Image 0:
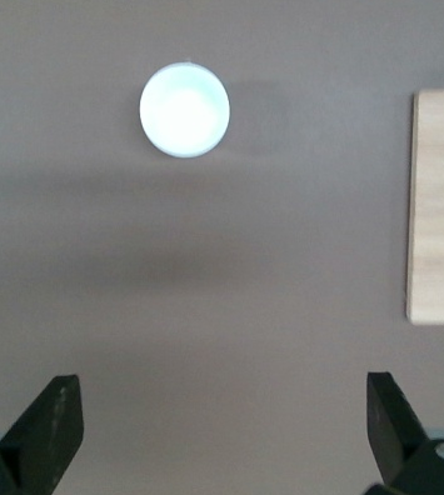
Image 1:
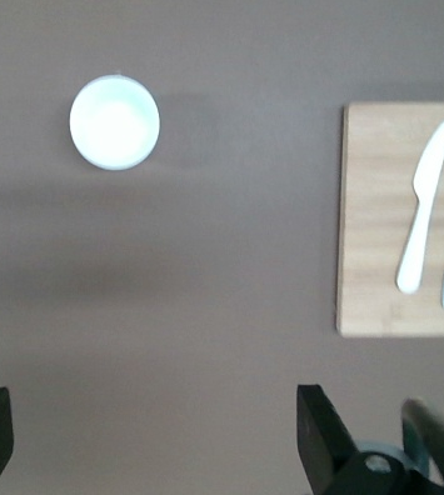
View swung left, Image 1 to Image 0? yes
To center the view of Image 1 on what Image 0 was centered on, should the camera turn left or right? left
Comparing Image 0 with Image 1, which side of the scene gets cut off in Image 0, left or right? right
